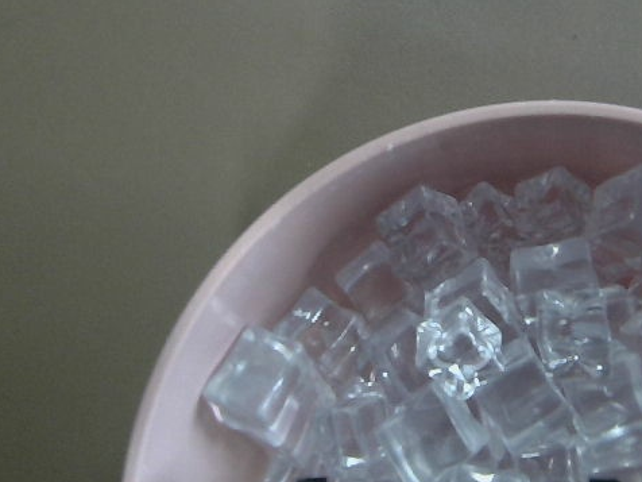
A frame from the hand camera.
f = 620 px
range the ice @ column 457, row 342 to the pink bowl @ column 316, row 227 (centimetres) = 5
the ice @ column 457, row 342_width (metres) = 0.02
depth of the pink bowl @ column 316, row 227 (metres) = 0.17
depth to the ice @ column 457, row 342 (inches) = 7
